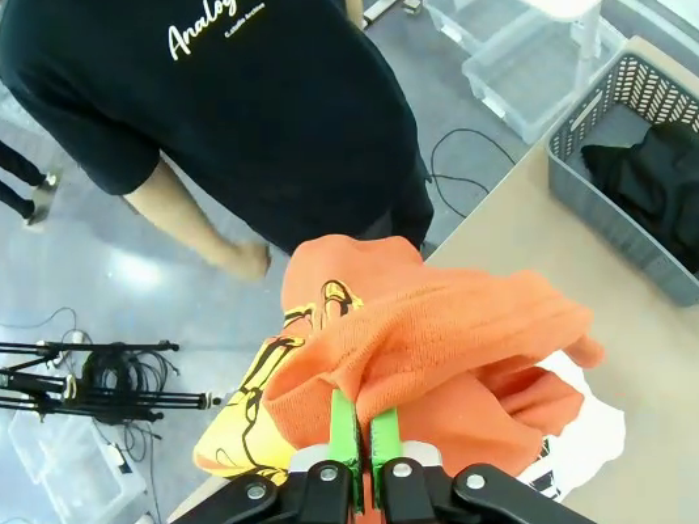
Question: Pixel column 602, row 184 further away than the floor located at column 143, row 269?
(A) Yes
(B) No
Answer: B

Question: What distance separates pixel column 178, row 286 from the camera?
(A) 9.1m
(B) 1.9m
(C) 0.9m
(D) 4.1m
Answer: B

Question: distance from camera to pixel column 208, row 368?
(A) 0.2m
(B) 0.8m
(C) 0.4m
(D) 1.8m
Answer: D

